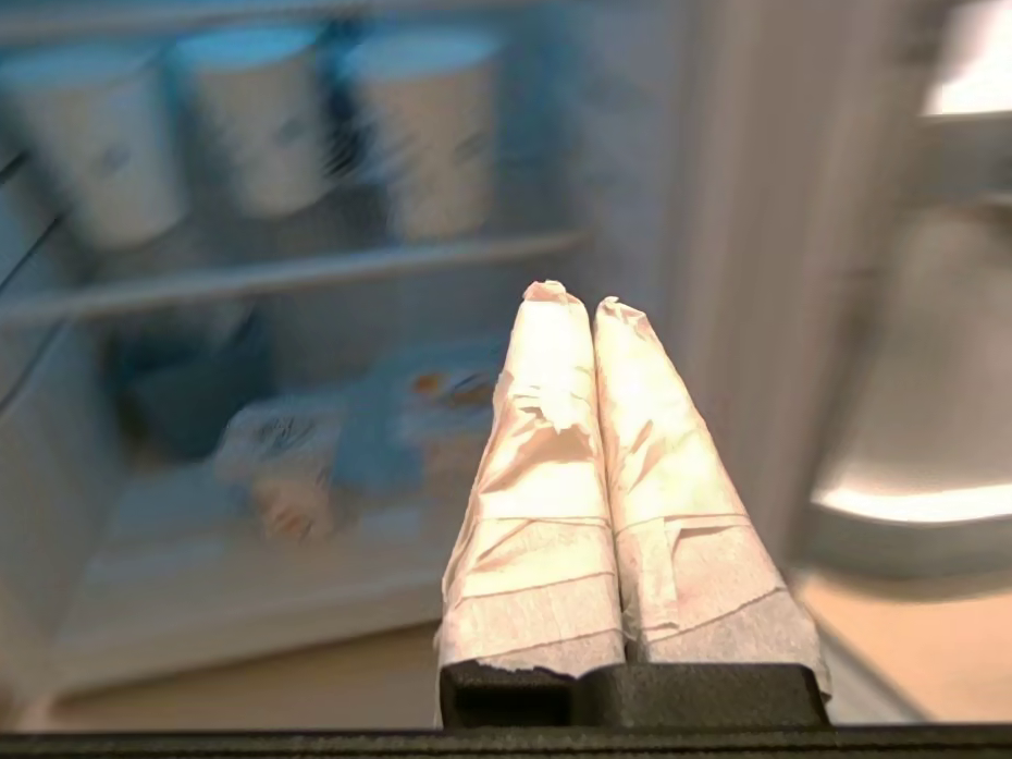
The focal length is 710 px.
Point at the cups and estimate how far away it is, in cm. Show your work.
Position in the image: (422, 127)
Endpoints: (424, 31), (424, 239)
Span in pixels = 239 - 31 = 208 px
True span ≈ 10.6 cm
Depth = focal length * true span / span in pixels = 710 * 10.6 / 208 = 36.2 cm
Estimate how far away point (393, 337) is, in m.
0.546
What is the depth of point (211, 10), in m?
0.390
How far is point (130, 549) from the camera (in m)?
0.409
